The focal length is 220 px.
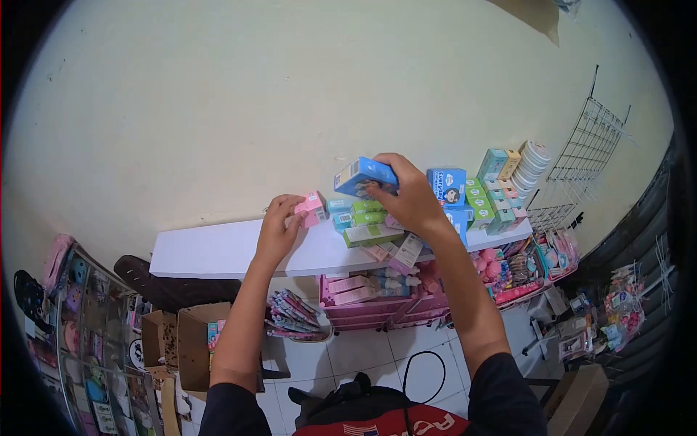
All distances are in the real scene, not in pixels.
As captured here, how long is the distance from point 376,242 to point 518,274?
82.9 cm

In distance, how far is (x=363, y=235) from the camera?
447 millimetres

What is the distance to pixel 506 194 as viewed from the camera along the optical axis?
0.451 meters

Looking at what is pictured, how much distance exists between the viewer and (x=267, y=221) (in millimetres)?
416

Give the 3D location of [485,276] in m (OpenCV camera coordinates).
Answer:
(0.483, 0.216, 0.626)

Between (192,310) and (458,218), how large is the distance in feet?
3.485

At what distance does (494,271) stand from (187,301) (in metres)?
1.294

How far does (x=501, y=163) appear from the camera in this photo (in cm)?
43.0

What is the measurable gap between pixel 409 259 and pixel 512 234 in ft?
1.152

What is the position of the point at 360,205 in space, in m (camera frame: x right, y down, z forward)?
(0.037, -0.017, 0.476)

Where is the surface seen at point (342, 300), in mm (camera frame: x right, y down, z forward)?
(-2, 247, 600)

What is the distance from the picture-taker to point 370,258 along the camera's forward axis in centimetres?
52.5

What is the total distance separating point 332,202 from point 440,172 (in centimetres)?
26.1

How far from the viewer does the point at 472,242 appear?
1.625ft

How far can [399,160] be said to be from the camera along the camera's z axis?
30.8cm

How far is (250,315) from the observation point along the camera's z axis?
1.077 ft

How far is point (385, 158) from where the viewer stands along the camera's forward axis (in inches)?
12.63
